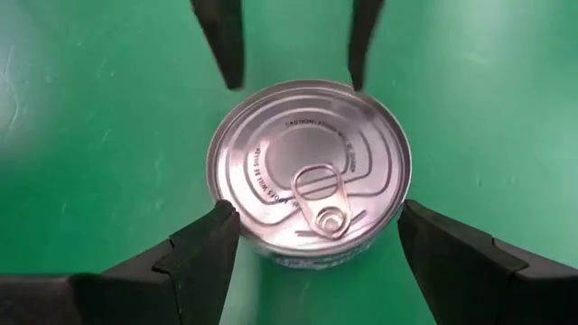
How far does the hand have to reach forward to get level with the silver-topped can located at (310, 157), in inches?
About 0.8 in
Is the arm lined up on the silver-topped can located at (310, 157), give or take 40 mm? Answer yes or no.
Yes
